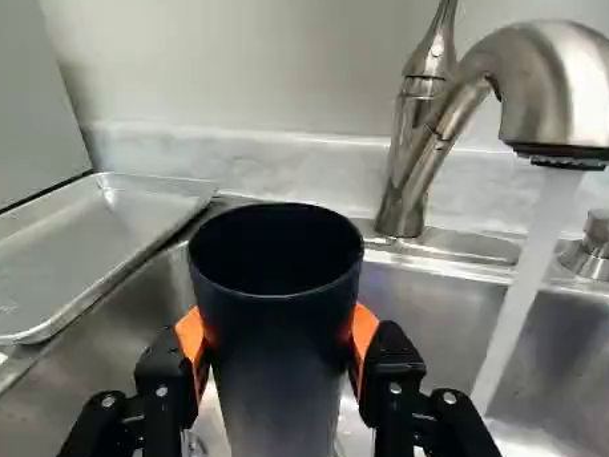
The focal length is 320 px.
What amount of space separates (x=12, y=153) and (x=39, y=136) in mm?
46

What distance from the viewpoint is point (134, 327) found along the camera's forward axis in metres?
0.301

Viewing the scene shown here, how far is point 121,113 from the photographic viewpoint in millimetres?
513

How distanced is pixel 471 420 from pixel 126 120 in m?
0.591

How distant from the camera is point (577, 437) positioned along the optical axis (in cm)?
33.8

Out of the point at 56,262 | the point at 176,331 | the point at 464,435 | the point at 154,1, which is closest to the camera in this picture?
the point at 464,435

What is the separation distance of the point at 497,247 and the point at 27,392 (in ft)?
1.522

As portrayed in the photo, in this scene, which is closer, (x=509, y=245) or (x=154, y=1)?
(x=509, y=245)

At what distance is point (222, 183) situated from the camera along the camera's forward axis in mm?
495

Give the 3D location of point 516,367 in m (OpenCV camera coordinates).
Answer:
(0.228, 0.151, 0.350)

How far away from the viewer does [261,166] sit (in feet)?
1.551

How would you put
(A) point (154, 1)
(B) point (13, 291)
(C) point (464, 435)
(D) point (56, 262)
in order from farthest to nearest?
(A) point (154, 1) → (D) point (56, 262) → (B) point (13, 291) → (C) point (464, 435)

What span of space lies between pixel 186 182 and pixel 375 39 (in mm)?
315

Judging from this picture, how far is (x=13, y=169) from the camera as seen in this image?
0.380 meters

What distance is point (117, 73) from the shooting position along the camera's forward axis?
48.2 centimetres

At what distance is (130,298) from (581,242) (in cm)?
46.5

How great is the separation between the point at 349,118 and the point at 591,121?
0.340m

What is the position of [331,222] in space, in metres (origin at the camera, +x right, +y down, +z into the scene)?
(0.012, -0.002, 0.145)

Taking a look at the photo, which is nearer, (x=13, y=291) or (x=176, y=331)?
(x=176, y=331)

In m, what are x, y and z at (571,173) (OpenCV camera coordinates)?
(0.103, -0.021, 0.133)

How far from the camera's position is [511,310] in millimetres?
161

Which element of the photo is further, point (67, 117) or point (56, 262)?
point (67, 117)

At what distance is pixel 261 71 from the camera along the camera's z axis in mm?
438
